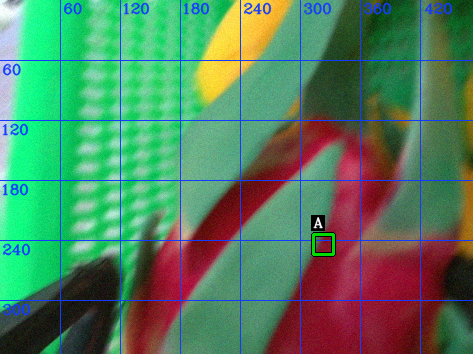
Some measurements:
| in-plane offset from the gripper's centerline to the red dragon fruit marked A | 0.8 centimetres right; 2.5 centimetres up |
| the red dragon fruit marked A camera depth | 6.8 centimetres |
